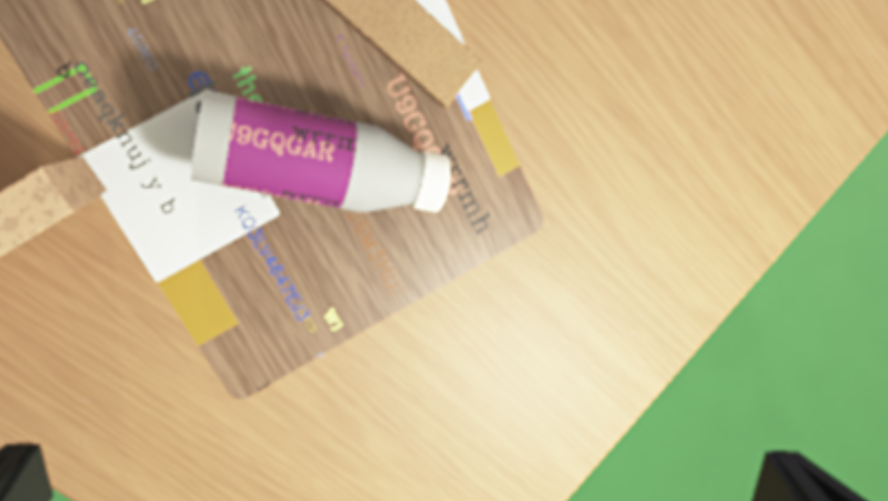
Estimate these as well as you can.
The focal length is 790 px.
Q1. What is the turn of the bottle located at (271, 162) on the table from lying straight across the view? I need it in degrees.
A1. 12

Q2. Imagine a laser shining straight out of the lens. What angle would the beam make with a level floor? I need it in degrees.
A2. 72

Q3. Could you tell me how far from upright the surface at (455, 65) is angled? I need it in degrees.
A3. 90

